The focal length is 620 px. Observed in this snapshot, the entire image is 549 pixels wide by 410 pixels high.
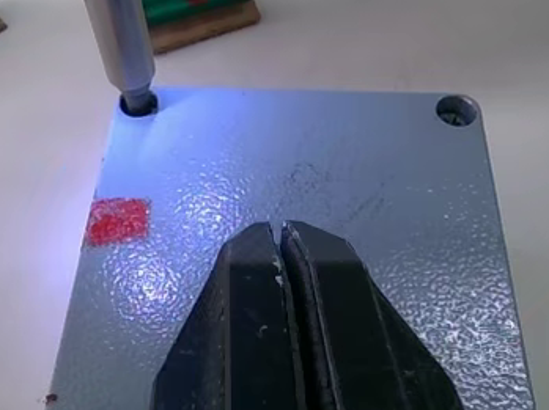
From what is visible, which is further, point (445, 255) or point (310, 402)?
point (445, 255)

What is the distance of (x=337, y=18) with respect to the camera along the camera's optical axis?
0.696 feet

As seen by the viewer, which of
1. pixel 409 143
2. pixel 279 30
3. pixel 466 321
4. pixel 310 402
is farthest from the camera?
pixel 279 30

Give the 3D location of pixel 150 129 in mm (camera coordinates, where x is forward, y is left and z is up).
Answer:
(124, 25, 15)

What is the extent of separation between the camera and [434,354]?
98mm

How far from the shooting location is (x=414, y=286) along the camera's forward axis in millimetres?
105

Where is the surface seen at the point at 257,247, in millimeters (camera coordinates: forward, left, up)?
(94, 3, -6)

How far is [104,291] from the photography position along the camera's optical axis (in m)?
0.104

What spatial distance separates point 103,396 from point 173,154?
4.8cm

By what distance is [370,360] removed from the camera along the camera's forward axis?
0.224 feet

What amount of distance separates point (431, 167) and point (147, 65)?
58 mm

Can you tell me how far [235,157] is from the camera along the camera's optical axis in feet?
0.395

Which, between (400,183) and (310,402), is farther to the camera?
(400,183)

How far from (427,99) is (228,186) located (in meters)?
0.045

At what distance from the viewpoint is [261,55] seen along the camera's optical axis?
20.3 centimetres

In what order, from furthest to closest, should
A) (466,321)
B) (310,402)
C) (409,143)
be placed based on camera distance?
(409,143) > (466,321) > (310,402)

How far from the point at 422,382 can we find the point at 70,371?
0.056 metres

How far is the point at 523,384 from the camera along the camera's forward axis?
9.7 centimetres

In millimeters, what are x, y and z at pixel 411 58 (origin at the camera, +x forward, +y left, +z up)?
(202, -44, 47)

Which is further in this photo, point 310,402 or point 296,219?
point 296,219

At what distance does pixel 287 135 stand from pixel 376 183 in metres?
0.020

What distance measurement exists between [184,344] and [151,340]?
25 millimetres

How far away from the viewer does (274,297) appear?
7.9 centimetres
